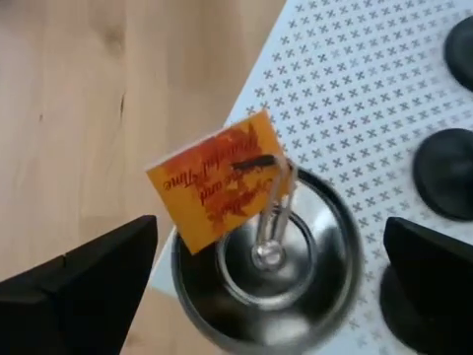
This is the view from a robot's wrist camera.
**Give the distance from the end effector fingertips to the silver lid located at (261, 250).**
Approx. 0.096 meters

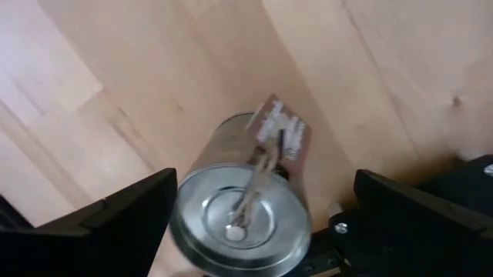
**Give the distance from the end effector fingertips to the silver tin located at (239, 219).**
Approx. 0.031 meters

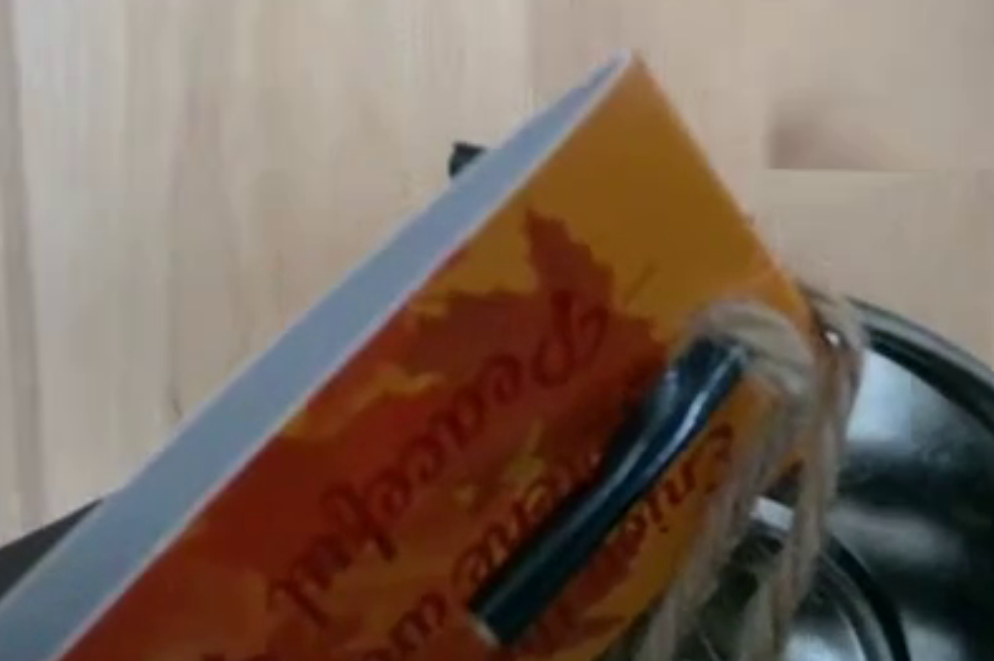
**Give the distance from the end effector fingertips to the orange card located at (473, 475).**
Approx. 0.053 meters

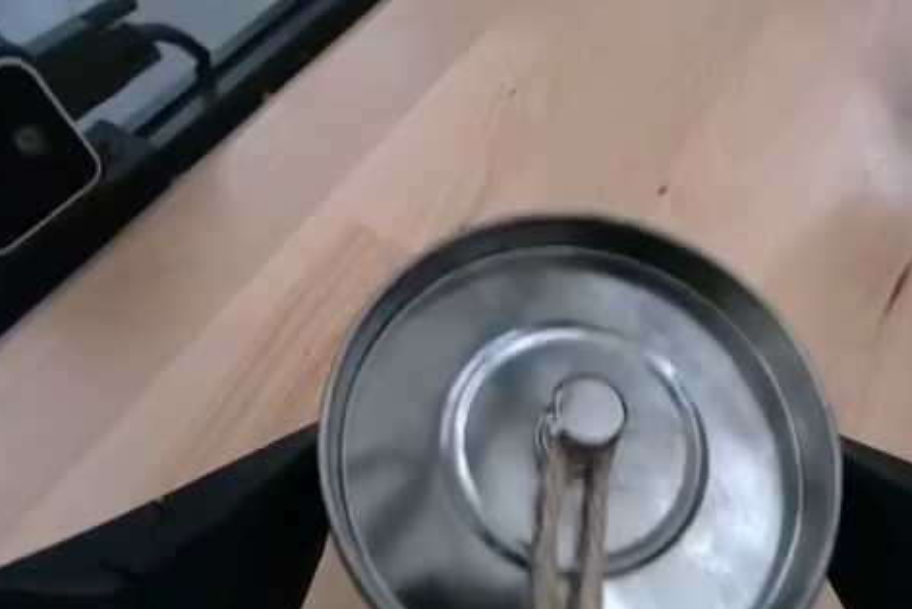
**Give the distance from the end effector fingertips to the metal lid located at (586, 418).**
Approx. 0.026 meters

